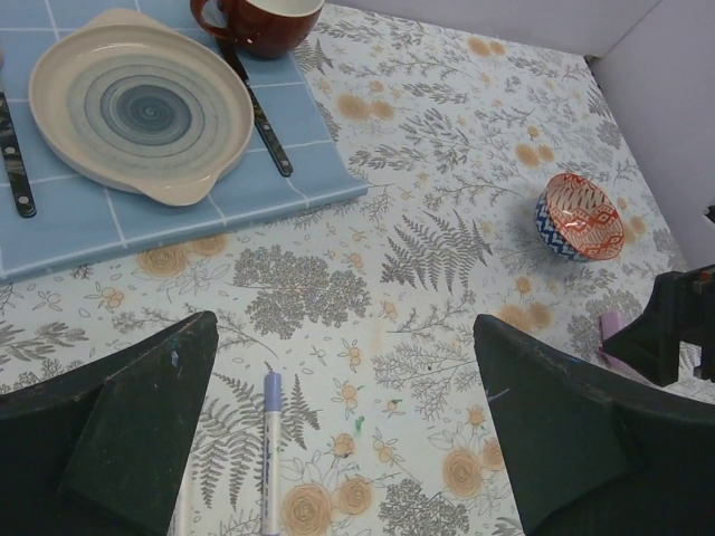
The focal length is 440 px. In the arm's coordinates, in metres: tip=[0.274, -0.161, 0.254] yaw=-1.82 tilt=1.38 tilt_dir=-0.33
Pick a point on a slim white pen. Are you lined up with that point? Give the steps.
Slim white pen: at (272, 388)
Spot straight below the gripper: (231, 423)
Gap right in the picture ≈ 0.027 m
Gap up in the picture ≈ 0.028 m
Picture right, in the arm's axes = (cos(yaw), sin(yaw)) = (cos(-1.82), sin(-1.82)) = (-0.247, -0.969)
Picture up, in the arm's axes = (-sin(yaw), cos(yaw)) = (0.969, -0.247)
Move = gap right × picture right + gap up × picture up = 0.027 × (-0.247, -0.969) + 0.028 × (0.969, -0.247) = (0.020, -0.033) m
New position = tip + move = (0.274, -0.161) + (0.020, -0.033) = (0.294, -0.194) m
Length of the move = √(0.020² + (-0.033)²) = 0.039 m
Lined up (within 0.02 m)? 0.039 ≥ 0.02, so no
